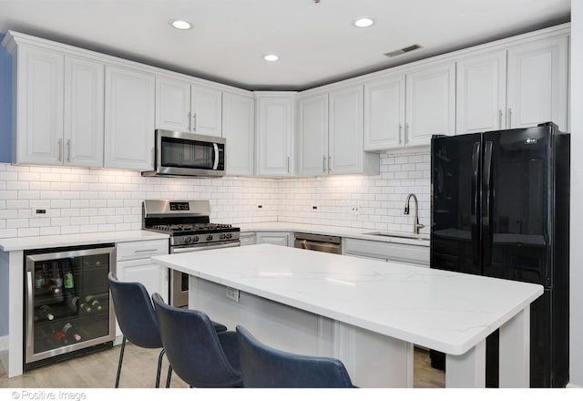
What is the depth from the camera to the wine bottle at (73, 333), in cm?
310.0
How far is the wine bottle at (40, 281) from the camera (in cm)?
292.2
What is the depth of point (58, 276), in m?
3.020
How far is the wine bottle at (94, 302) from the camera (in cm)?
322.5
